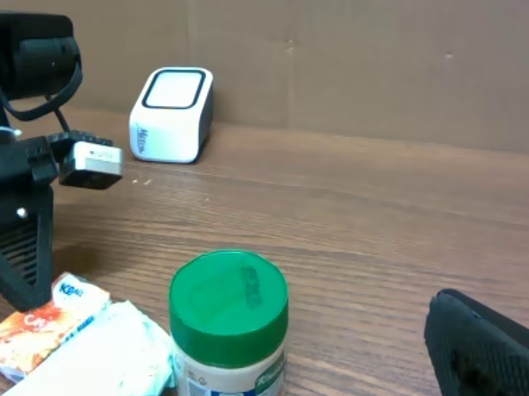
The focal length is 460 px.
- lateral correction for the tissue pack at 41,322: left
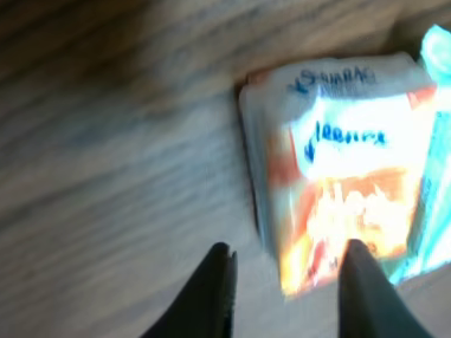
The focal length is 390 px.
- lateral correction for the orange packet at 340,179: right
